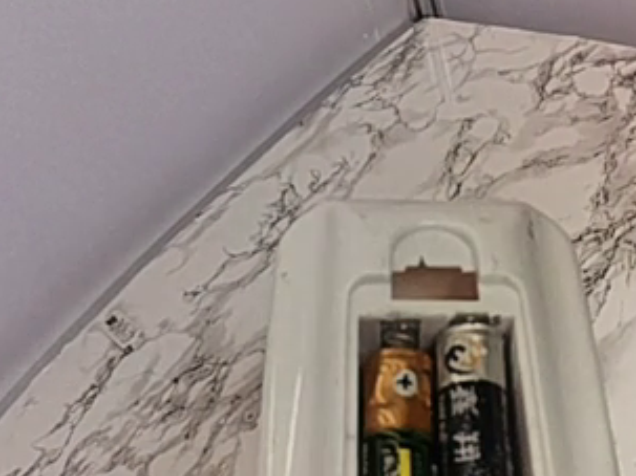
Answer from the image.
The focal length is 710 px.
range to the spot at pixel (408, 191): 60.3 centimetres.
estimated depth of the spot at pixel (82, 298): 64.5 centimetres.
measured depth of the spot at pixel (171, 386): 52.8 centimetres.
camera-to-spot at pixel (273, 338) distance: 10.1 centimetres.
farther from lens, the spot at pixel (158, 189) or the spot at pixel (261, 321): The spot at pixel (158, 189).
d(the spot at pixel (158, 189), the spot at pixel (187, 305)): 15.2 centimetres.
